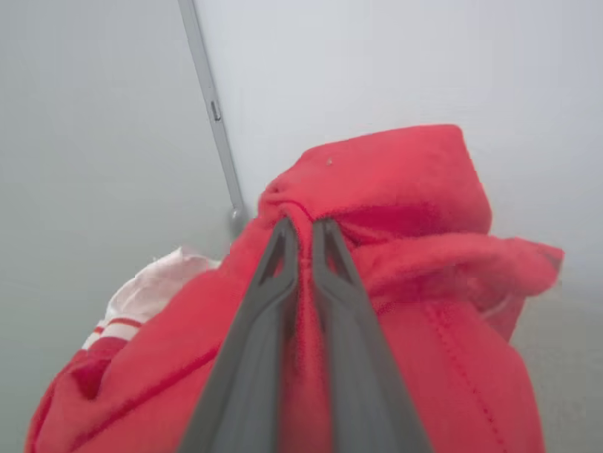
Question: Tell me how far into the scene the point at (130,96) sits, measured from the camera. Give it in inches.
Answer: 19.8

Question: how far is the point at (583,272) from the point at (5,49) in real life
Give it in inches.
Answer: 30.2

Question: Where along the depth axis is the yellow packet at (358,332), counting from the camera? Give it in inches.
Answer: Not in view

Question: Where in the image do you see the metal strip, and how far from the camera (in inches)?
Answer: (205,86), 24.3 inches

